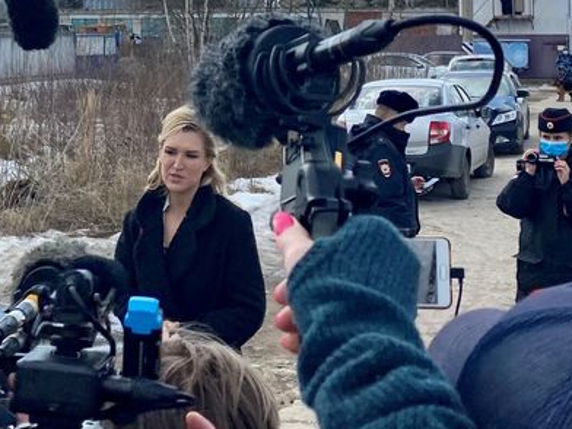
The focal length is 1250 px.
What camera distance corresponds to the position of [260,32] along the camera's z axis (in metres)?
1.81

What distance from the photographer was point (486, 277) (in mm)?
11359

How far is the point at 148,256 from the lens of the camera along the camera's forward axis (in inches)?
194

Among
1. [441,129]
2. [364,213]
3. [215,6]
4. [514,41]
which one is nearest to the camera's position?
[364,213]

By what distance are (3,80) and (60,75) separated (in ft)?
5.00

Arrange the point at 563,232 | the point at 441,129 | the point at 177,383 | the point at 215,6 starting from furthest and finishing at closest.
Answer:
the point at 215,6
the point at 441,129
the point at 563,232
the point at 177,383

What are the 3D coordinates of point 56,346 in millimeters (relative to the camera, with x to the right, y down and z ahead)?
(-338, 194, 1815)

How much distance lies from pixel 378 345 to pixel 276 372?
6.88m

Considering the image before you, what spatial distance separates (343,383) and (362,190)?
0.45 metres

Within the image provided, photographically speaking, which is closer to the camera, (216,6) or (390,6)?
(216,6)

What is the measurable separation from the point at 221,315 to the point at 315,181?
3.24 m

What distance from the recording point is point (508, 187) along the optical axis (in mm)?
6845

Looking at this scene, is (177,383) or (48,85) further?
(48,85)

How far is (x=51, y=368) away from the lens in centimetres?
174

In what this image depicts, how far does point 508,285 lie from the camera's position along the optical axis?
36.1 ft

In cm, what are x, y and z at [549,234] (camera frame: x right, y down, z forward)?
(139, 11, 669)

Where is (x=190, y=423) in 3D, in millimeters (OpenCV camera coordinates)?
(-148, 325, 1925)

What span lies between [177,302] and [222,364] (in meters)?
2.45

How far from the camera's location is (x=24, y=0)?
353 centimetres

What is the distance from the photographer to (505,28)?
70480 millimetres

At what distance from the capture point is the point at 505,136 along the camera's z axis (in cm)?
2265

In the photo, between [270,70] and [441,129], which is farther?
[441,129]

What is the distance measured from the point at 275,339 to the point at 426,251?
273 inches
